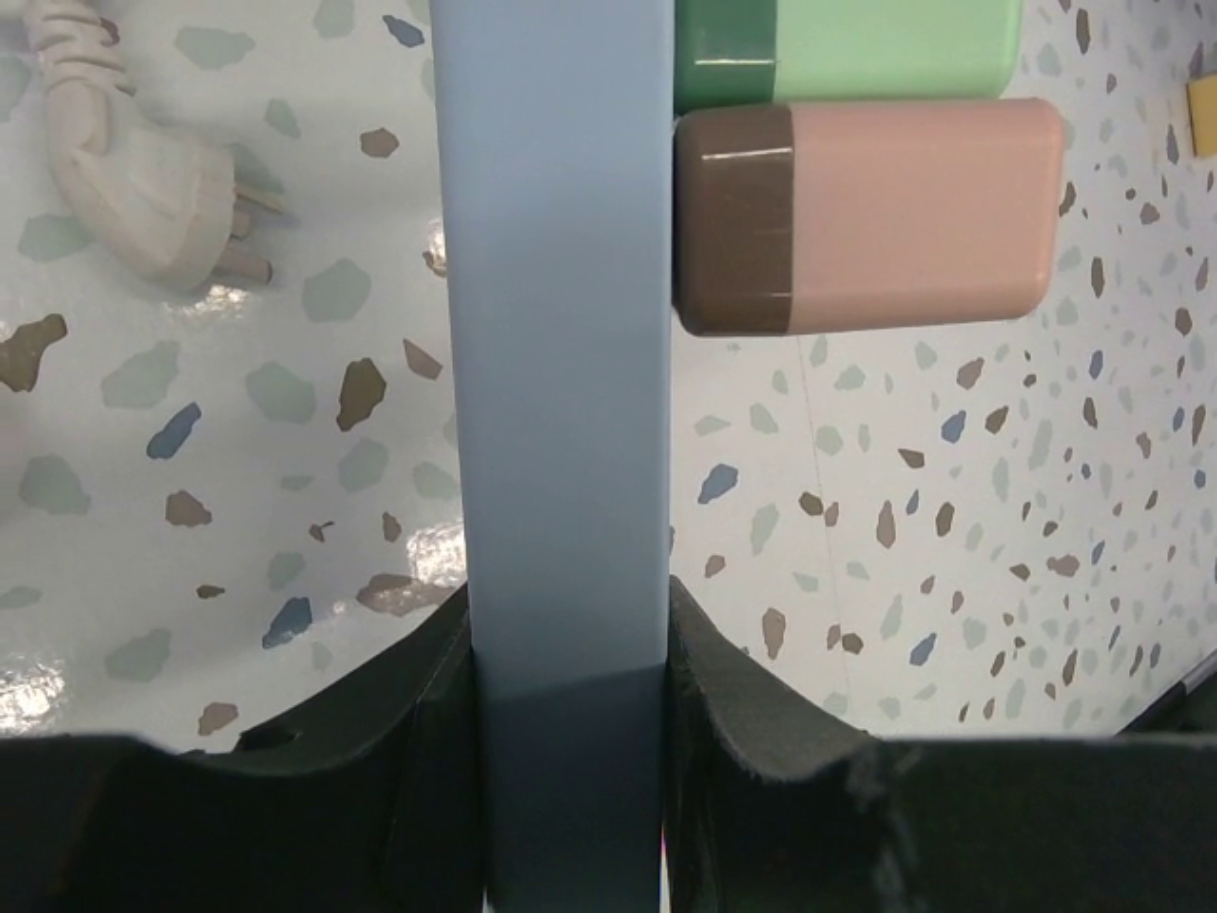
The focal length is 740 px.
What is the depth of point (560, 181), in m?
0.082
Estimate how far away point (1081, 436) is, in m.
0.389
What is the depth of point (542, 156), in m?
0.082
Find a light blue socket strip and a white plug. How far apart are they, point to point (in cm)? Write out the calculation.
Light blue socket strip: at (552, 86), depth ~ 8.0 cm
White plug: at (154, 191), depth ~ 15.1 cm
Difference across the image ~ 9.0 cm
Depth difference = 15.1 - 8.0 = 7.1 cm
Total distance = sqrt(difference across the image**2 + depth difference**2) = sqrt(9.0**2 + 7.1**2) = 11.5 cm
